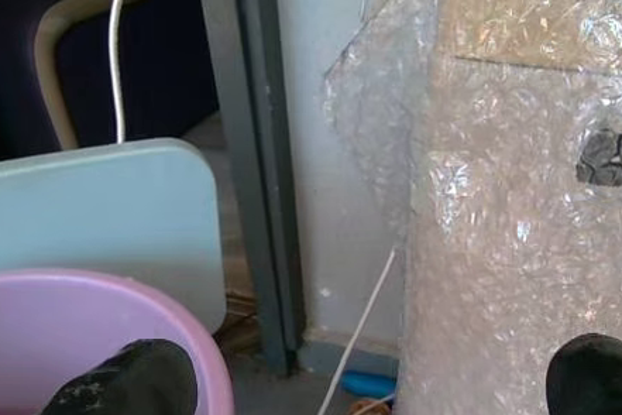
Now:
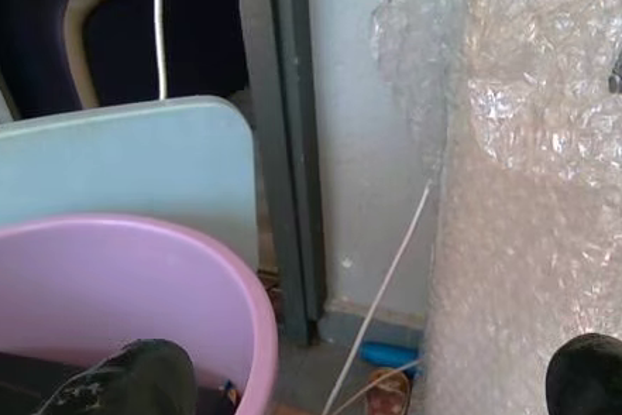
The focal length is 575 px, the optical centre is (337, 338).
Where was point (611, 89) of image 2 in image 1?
[580, 178]
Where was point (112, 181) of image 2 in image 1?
[64, 231]
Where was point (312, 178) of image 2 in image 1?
[288, 207]
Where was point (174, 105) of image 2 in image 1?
[131, 149]
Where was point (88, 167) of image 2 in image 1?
[38, 217]
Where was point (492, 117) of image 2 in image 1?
[453, 194]
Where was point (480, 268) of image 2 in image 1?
[445, 351]
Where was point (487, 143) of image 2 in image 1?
[446, 221]
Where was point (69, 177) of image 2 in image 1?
[18, 228]
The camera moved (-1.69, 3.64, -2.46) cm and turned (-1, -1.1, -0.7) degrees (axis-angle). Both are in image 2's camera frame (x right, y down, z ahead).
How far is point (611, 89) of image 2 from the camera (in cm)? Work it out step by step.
Match in image 1: (580, 178)
Lens distortion: small
Without the rotation = (580, 178) rotated by (1, 1.1, 0.7) degrees = (596, 169)
Disparity in y = 169 - 89 = 80 px
Pixels from centre = 169 - 338 = -169 px
Depth = (focal length × move down - pixels from centre × move ahead) / disparity = (575 × 3.64 - (-169) × (-2.46)) / 80 = (2093 - 415.74) / 80 = 1677.26 / 80 = 21.0 cm
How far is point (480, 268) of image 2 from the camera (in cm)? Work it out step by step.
Match in image 1: (445, 351)
Lens distortion: small
Without the rotation = (445, 351) rotated by (1, 1.1, 0.7) degrees = (456, 342)
Disparity in y = 342 - 268 = 74 px
Pixels from centre = 342 - 338 = 4 px
Depth = (focal length × move down - pixels from centre × move ahead) / disparity = (575 × 3.64 - 4 × (-2.46)) / 74 = (2093 - (-9.84)) / 74 = 2102.84 / 74 = 28.4 cm
